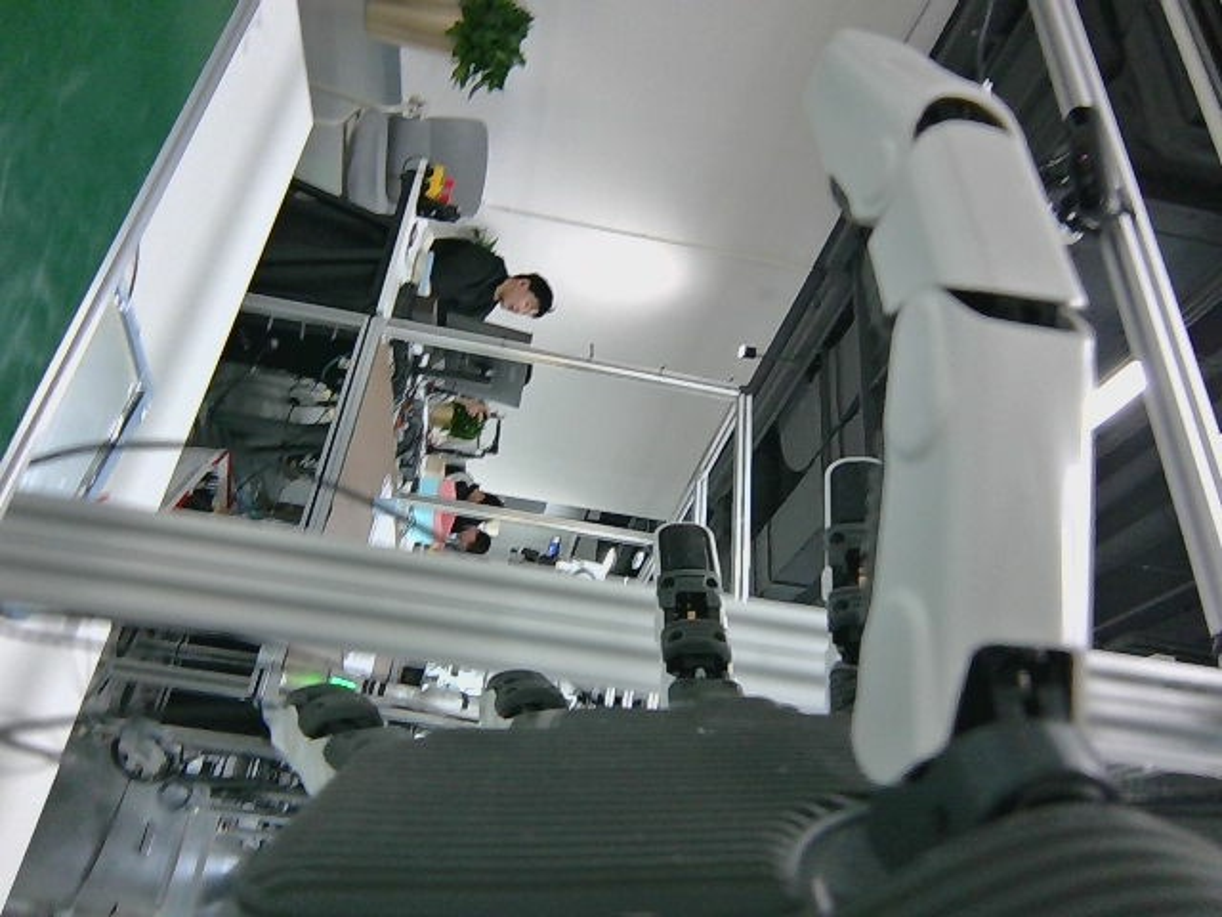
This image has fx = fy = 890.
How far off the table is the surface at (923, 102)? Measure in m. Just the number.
0.241
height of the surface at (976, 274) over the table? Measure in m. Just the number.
0.242
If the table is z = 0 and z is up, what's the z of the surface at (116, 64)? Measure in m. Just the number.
0.000
